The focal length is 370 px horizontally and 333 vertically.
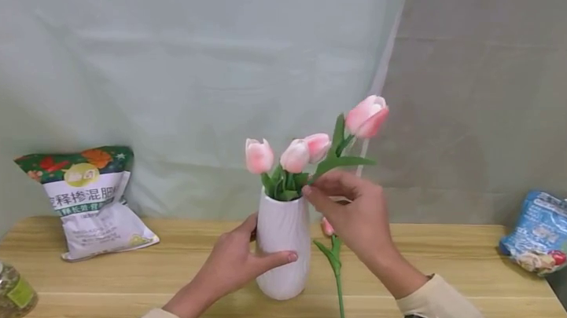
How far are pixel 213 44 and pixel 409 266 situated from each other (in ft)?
1.356

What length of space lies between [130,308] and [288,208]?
338 millimetres

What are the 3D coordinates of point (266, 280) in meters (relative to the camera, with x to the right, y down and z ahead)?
(-0.025, 0.204, 0.545)

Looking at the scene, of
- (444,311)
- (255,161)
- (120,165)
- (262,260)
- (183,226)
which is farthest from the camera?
(183,226)

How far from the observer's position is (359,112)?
1.128ft

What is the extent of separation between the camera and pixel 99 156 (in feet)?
2.155

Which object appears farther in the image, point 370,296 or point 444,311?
point 370,296

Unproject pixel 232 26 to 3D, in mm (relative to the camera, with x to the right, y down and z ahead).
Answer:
(-68, -195, 526)

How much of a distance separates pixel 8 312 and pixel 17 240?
19.7 centimetres

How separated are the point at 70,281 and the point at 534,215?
832 mm

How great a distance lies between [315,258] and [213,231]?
210 mm

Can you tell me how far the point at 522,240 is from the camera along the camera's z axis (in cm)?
64.5

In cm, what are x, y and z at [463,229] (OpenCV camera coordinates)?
(38.0, 16.3, 75.0)

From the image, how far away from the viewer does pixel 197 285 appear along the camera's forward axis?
0.439m

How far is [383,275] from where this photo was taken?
38.6 cm

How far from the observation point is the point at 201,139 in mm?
632

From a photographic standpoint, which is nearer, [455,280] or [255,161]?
[255,161]

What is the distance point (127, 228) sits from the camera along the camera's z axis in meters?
0.666

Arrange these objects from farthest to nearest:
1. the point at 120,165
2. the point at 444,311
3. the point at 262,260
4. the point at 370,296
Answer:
1. the point at 120,165
2. the point at 370,296
3. the point at 262,260
4. the point at 444,311

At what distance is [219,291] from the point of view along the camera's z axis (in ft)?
1.452

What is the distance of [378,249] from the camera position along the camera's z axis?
0.385 meters

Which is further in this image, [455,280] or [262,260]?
[455,280]

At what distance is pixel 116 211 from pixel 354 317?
0.460 meters
